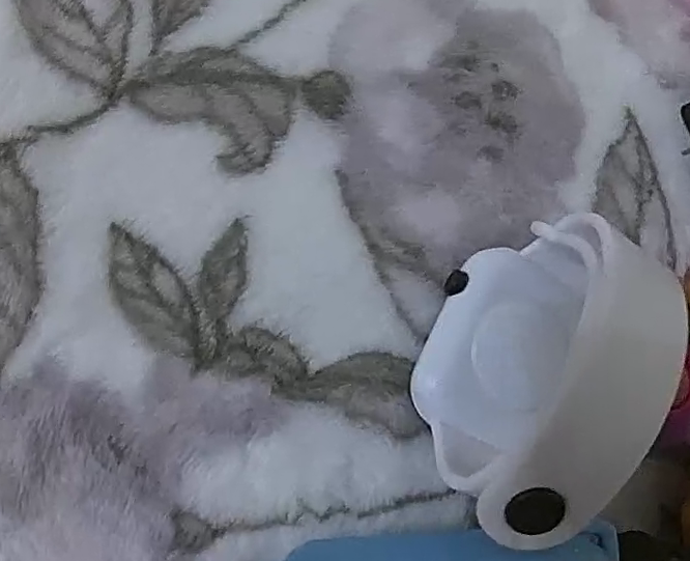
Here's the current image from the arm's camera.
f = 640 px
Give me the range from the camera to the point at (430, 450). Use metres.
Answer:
Approx. 0.125 m.
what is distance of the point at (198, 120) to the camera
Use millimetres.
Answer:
Approx. 125 mm.
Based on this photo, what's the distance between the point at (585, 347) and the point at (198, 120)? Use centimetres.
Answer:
Approx. 8.6 cm.
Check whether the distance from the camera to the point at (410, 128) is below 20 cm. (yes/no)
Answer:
Yes.
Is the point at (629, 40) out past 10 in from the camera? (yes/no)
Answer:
No.
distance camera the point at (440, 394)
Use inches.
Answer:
Approx. 4.6 in.
